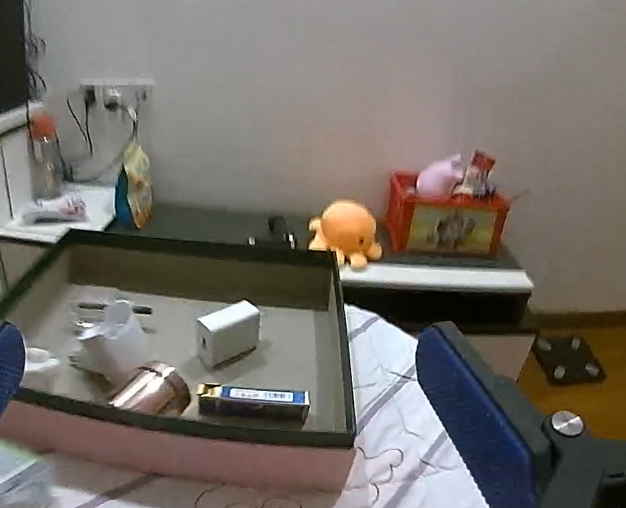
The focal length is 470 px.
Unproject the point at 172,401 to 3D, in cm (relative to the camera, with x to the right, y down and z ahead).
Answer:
(-9.0, 10.1, 29.5)

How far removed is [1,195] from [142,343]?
107.5 cm

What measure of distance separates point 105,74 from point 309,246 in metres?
0.810

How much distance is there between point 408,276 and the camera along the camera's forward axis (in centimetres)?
118.8

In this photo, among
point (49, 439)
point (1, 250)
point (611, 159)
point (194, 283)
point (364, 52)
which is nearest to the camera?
point (49, 439)

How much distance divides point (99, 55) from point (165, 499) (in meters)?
1.349

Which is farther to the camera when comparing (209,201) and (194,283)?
(209,201)

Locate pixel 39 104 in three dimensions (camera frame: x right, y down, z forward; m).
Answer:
(-0.858, -0.465, 1.249)

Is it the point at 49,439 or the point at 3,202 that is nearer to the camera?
the point at 49,439

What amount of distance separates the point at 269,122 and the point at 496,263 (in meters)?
0.783

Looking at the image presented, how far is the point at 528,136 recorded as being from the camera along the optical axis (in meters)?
1.387

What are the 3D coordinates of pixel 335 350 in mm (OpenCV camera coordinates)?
(20, 78, 373)

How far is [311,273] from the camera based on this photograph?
0.467 metres

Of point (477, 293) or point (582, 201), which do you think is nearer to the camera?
point (477, 293)

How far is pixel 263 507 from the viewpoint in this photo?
26.8 cm

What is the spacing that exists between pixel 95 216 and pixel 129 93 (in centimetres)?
39.4

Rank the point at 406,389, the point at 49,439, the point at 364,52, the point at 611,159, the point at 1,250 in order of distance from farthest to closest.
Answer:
the point at 611,159 → the point at 364,52 → the point at 1,250 → the point at 406,389 → the point at 49,439

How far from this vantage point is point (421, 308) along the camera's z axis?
1.202 metres

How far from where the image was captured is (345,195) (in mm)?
1456

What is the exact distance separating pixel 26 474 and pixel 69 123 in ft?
4.475

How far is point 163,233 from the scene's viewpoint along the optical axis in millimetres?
1260

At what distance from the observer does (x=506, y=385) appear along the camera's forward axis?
90mm

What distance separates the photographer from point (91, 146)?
1.344 meters
